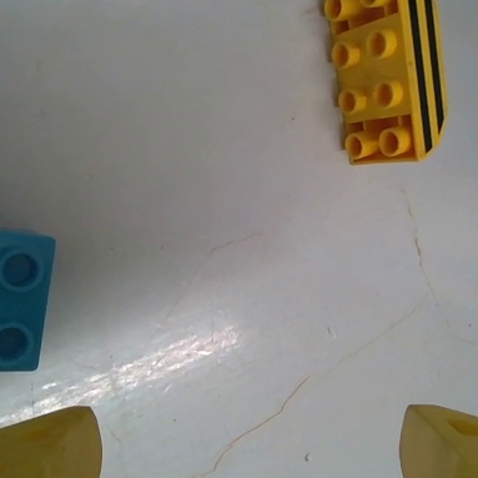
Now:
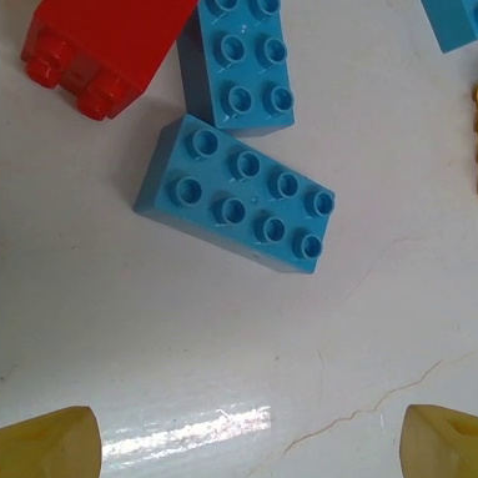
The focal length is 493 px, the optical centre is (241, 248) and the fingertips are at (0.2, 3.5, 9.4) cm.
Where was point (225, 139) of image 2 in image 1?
out of view
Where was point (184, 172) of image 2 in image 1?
out of view
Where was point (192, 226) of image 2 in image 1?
out of view
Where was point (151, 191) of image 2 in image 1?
out of view
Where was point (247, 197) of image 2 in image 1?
out of view
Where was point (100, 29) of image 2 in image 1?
out of view
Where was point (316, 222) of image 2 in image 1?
[10, 303]
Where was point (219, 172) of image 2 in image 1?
out of view
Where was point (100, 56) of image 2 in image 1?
out of view
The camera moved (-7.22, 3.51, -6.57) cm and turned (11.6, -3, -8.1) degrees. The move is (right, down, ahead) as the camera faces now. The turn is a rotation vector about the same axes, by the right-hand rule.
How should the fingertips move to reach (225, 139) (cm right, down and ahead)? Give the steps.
Same point in image 1: out of view, so can't triangulate
Estimated depth: about 15.5 cm
Right of the camera = (x - centre x) * depth / focal length = (225 - 241) * 15.5 / 493 = -0.5 cm
Down from the camera = (y - centre y) * depth / focal length = (139 - 248) * 15.5 / 493 = -3.4 cm
Offset = (right, down, depth) - fingertips = (-0.5, -3.4, 15.5) - (0.2, 3.5, 9.4) = (-0.7, -6.9, 6.1) cm
Between the fingers? no
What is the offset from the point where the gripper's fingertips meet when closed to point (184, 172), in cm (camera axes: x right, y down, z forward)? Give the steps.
Same point in image 1: out of view, so can't triangulate
Estimated depth: about 14.9 cm
Right of the camera = (x - centre x) * depth / focal length = (184 - 241) * 14.9 / 493 = -1.7 cm
Down from the camera = (y - centre y) * depth / focal length = (172 - 248) * 14.9 / 493 = -2.3 cm
Offset = (right, down, depth) - fingertips = (-1.7, -2.3, 14.9) - (0.2, 3.5, 9.4) = (-1.9, -5.8, 5.5) cm
Between the fingers? no
